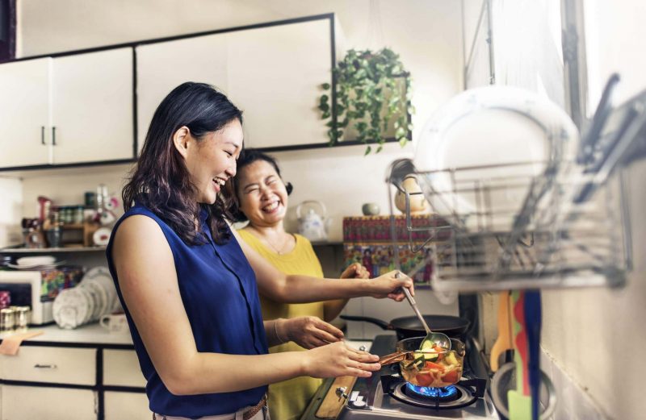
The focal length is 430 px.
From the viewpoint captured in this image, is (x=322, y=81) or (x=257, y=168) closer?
(x=257, y=168)

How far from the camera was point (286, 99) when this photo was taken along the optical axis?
6.82ft

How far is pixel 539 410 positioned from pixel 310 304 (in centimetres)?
121

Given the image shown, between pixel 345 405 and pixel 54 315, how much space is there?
6.58 ft

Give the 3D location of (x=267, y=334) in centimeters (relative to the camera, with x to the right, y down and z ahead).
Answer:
(-16, 37, 127)

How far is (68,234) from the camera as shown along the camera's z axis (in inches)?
104

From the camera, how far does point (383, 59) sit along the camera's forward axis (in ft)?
6.63

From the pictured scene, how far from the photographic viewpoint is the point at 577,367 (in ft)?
2.61

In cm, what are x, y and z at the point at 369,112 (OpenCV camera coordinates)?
(22, -46, 201)

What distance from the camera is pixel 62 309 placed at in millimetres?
2318

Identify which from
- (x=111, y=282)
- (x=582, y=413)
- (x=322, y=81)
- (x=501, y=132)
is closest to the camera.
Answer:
(x=501, y=132)

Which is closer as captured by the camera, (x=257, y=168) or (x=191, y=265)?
(x=191, y=265)

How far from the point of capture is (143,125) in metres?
2.25

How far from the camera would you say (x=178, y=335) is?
845mm

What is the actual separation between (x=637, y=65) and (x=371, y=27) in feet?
6.54

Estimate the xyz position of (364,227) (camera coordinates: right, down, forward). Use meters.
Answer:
(0.20, 0.09, 2.07)

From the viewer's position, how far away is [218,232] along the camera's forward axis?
1.20 m

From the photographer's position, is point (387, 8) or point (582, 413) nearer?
point (582, 413)

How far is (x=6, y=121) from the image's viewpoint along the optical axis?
96.9 inches

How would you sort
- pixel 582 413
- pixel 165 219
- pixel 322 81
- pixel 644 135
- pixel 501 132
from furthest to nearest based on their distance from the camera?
1. pixel 322 81
2. pixel 165 219
3. pixel 582 413
4. pixel 501 132
5. pixel 644 135

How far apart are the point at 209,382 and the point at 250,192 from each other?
938mm

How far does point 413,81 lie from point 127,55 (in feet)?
5.02

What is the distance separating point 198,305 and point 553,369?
2.64 ft
